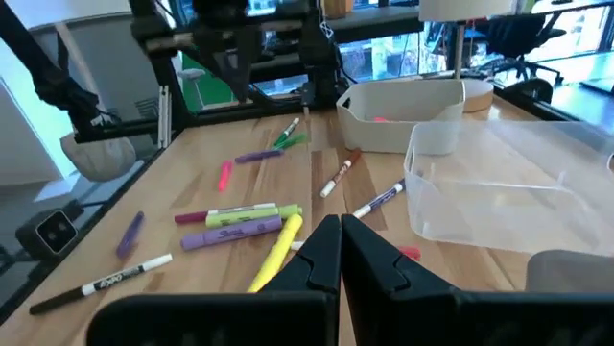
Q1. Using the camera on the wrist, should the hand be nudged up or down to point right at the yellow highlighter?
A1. In the gripper's camera frame, the direction toward the yellow highlighter is down.

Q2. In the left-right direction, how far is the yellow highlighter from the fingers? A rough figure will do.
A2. With respect to the gripper tips, the lateral displacement of the yellow highlighter is 49 mm to the left.

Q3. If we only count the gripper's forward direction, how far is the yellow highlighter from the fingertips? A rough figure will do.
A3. Along where the gripper points, the separation between its tips and the yellow highlighter is 169 mm.

